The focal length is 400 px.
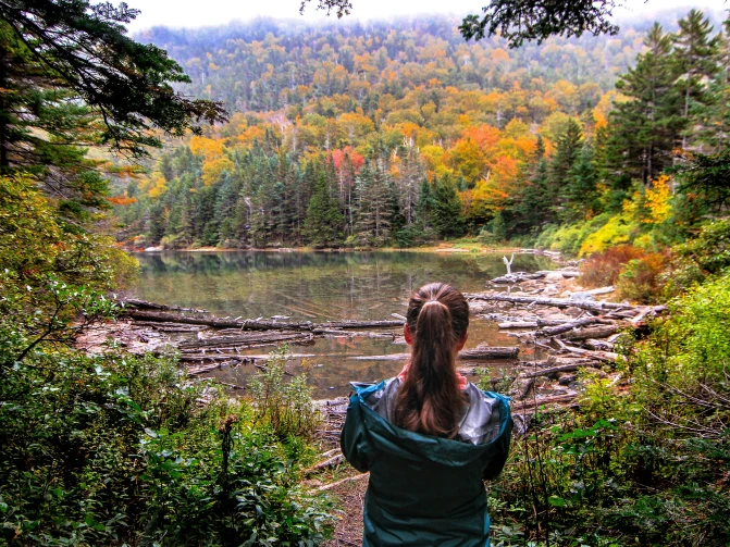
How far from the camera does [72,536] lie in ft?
7.37

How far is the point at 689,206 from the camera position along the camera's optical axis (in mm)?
11724

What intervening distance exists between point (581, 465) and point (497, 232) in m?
50.7

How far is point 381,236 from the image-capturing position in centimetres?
5923

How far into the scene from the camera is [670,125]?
83.3 feet

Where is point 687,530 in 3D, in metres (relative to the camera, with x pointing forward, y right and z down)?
(2.26, 1.89, 1.50)

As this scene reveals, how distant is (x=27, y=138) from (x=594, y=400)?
11.5 metres

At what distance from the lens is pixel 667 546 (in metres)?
2.26

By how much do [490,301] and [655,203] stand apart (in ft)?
40.1

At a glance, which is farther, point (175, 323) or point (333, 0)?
point (175, 323)

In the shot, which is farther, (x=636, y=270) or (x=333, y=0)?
(x=636, y=270)

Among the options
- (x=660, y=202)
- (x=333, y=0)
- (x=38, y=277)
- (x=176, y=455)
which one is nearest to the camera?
(x=176, y=455)

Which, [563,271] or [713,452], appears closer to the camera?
[713,452]

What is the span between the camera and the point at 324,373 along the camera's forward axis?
10.4 metres

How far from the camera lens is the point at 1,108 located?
26.4ft

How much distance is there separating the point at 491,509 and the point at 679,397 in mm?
2096

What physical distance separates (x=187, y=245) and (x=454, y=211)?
4621 cm

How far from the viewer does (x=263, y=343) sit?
13.2m

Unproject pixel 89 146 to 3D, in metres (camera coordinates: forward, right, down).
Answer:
(9.65, -6.26, -2.91)

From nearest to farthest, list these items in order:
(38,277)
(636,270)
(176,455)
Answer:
(176,455) → (38,277) → (636,270)

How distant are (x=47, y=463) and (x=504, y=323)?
517 inches

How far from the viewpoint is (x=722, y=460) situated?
2.60m

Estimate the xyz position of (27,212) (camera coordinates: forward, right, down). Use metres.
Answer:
(5.72, -4.51, -0.82)
